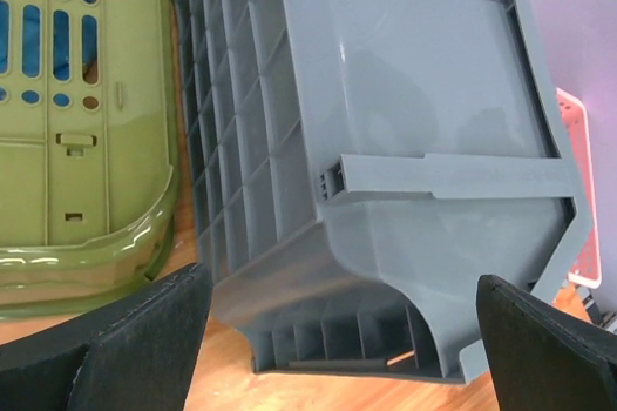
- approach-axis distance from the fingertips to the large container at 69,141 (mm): 126
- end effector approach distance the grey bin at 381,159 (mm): 67
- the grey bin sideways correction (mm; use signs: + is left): -16
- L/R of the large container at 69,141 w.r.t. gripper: left
